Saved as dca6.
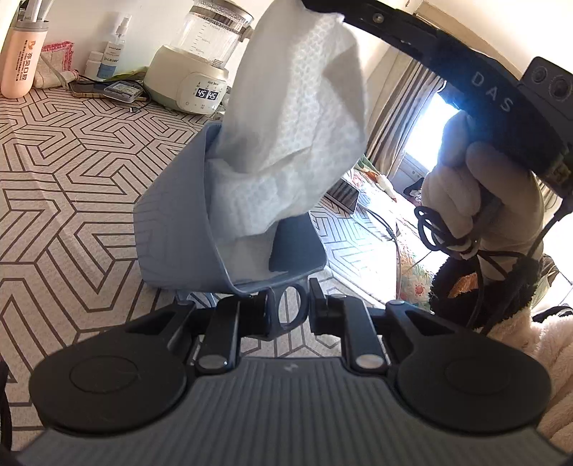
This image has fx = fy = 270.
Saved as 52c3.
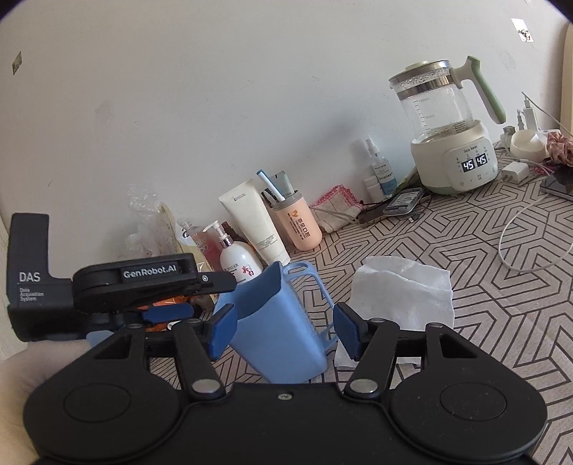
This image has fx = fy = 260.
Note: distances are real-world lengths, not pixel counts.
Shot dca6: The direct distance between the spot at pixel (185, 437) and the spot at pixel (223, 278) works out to 6 cm.
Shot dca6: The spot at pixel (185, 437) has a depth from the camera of 4 cm.
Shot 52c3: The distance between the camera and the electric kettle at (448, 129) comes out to 34 cm.
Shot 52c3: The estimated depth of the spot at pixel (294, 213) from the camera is 50 cm.
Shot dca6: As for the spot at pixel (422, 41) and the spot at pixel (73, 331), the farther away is the spot at pixel (73, 331).
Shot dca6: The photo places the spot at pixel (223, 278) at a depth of 10 cm.
